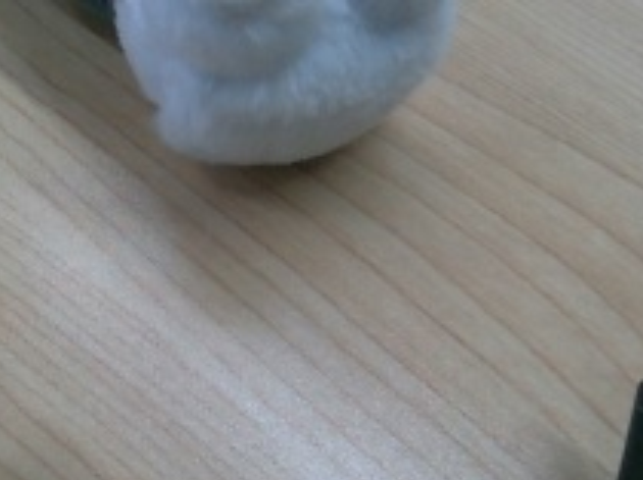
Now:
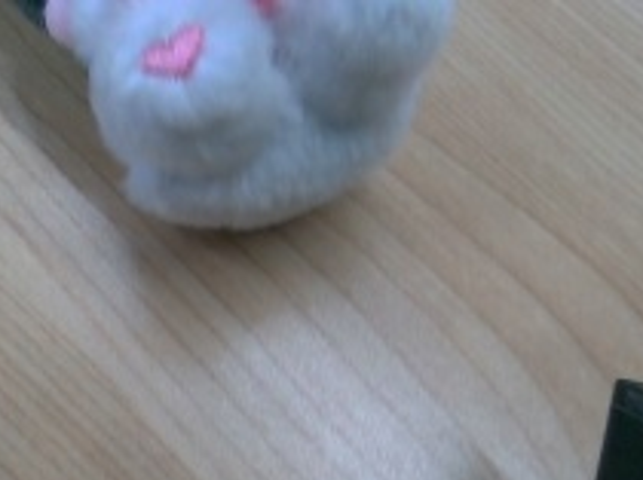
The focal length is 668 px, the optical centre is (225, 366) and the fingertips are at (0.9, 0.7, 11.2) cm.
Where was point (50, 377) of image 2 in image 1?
[85, 329]
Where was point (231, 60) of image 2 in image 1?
out of view
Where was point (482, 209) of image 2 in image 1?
[521, 144]
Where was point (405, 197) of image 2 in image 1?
[441, 137]
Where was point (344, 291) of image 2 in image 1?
[392, 229]
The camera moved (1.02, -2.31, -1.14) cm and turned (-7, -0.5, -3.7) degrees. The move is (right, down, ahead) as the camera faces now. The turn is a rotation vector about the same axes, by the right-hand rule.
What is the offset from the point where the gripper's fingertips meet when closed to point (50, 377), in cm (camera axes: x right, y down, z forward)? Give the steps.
Match in image 1: (85, 329)
Lens distortion: small
With the camera's turn undone = (85, 329) rotated by (7, 0.5, 3.7) degrees = (94, 237)
Disparity in y = 237 - 377 = -140 px
Pixels from centre = 237 - 366 = -129 px
Depth = (focal length * move down - pixels from centre * move ahead) / disparity = (668 * (-2.31) - (-129) * (-1.14)) / (-140) = (-1543.08 - 147.06) / (-140) = -1690.14 / (-140) = 12.1 cm
Right of the camera = (x - centre x) * depth / focal length = (50 - 225) * 12.1 / 668 = -3.2 cm
Down from the camera = (y - centre y) * depth / focal length = (377 - 366) * 12.1 / 668 = 0.2 cm
From the fingertips = (right, down, depth) - fingertips = (-3.2, 0.2, 12.1) - (0.9, 0.7, 11.2) = (-4.1, -0.5, 0.9) cm
Between the fingers? maybe
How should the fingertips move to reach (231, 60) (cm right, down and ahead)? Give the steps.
Match in image 1: out of view, so can't triangulate
Estimated depth ≈ 8.8 cm
Right of the camera = (x - centre x) * depth / focal length = (231 - 225) * 8.8 / 668 = 0.1 cm
Down from the camera = (y - centre y) * depth / focal length = (60 - 366) * 8.8 / 668 = -4.0 cm
From the fingertips = (right, down, depth) - fingertips = (0.1, -4.0, 8.8) - (0.9, 0.7, 11.2) = (-0.8, -4.7, -2.4) cm
Between the fingers? no
